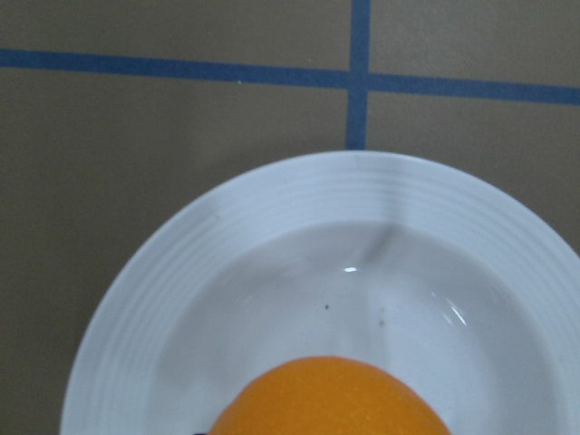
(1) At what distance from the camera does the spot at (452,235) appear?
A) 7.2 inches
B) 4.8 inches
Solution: A
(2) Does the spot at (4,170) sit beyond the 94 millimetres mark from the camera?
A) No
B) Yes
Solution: B
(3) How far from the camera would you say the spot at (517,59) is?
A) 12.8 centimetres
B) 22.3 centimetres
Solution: B
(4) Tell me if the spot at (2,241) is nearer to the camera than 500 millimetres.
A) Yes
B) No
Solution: A
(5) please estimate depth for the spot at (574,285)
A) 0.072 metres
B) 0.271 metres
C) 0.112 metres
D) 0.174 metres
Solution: D
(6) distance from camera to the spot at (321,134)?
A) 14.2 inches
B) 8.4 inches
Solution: B
